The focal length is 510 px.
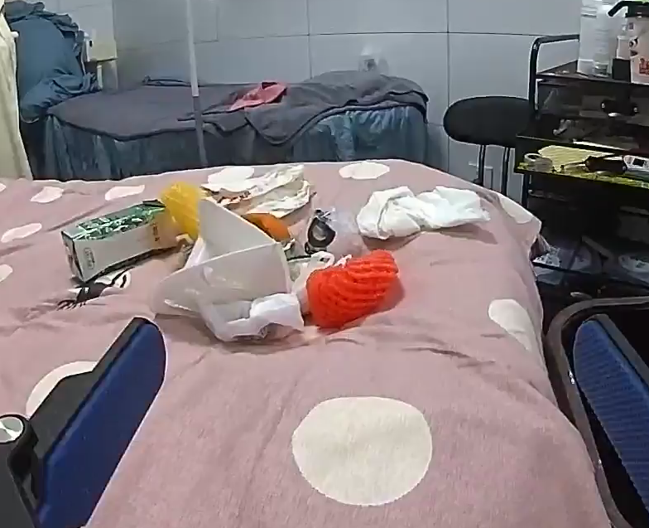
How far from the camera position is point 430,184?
600 mm

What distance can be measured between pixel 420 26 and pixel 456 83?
0.220 meters

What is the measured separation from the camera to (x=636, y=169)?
681 mm

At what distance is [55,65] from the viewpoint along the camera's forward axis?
7.251 ft

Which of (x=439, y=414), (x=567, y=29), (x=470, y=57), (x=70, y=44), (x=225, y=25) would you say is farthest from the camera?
(x=70, y=44)

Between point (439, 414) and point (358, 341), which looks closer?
point (439, 414)

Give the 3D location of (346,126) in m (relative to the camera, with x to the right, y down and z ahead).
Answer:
(0.050, -0.320, 1.159)

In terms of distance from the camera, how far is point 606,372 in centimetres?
9.6

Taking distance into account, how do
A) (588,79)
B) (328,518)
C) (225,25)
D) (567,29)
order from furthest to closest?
(225,25) > (567,29) > (588,79) > (328,518)

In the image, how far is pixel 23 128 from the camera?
199.1 centimetres

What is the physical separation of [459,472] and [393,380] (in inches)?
2.93

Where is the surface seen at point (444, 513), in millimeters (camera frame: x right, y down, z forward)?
(51, 117, 211)

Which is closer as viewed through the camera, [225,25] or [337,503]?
[337,503]

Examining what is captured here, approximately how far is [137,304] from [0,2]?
5.547 ft

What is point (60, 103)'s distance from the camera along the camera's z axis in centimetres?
207.4

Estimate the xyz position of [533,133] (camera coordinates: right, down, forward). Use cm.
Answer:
(38.6, -23.5, 86.4)

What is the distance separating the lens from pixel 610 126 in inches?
31.10

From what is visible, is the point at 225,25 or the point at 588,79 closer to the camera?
the point at 588,79

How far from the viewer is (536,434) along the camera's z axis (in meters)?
0.247

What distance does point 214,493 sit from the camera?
0.730ft

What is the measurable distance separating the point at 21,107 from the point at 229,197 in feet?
6.452

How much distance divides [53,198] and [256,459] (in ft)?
2.487

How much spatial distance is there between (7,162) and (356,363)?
1.638 m
